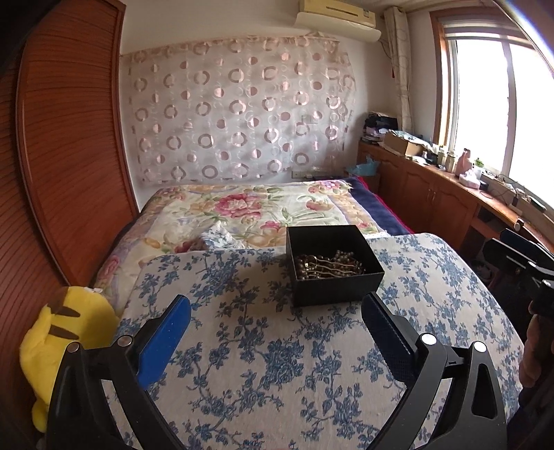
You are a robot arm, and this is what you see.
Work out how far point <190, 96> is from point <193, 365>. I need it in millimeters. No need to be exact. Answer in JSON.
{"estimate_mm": 2106}
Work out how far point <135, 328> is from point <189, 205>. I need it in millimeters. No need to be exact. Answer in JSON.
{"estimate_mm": 1045}
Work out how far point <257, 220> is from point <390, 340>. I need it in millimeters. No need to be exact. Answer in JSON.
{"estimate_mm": 995}
